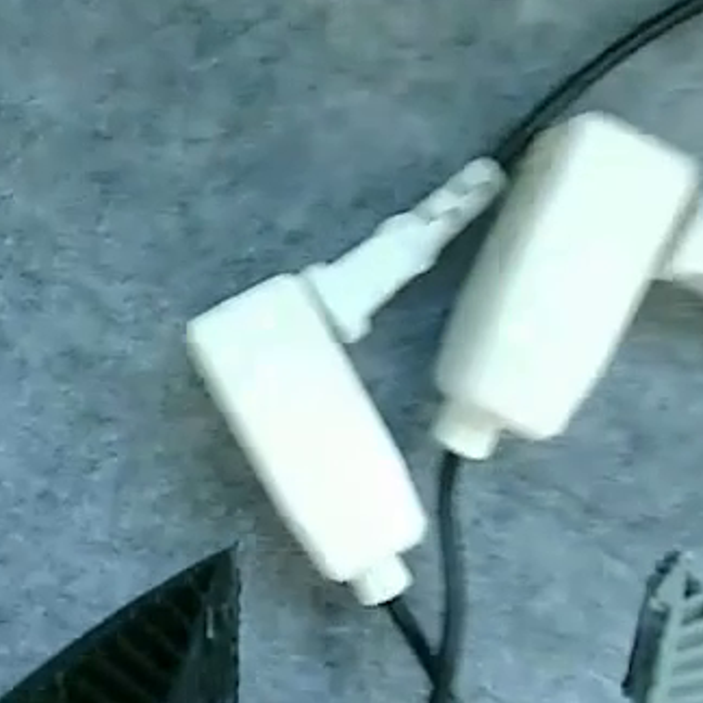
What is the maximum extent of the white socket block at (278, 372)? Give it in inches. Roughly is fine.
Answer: 2 inches.
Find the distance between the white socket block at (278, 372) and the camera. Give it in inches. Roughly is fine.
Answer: 6 inches.
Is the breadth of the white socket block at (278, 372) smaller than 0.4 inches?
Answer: No.
